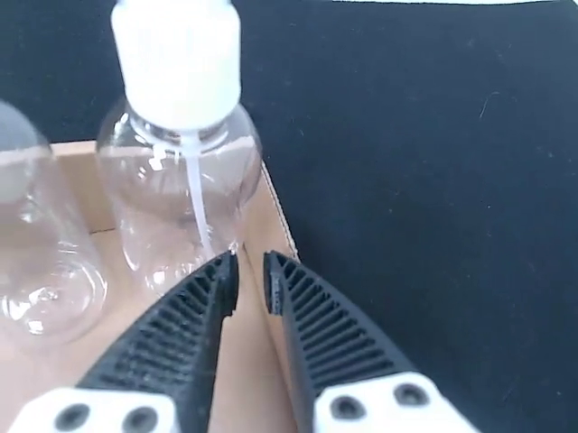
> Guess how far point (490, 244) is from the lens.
It's roughly 0.213 m from the lens.
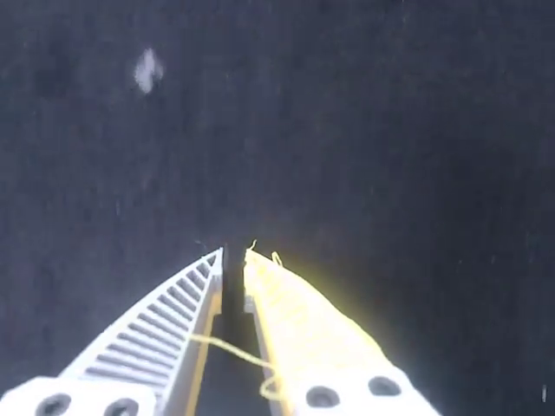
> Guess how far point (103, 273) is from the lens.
It's roughly 0.136 m from the lens.
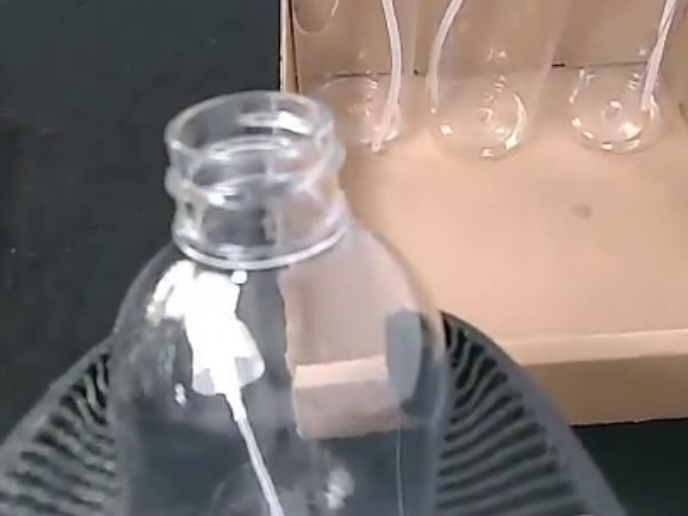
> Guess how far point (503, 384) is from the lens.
It's roughly 0.105 m from the lens.
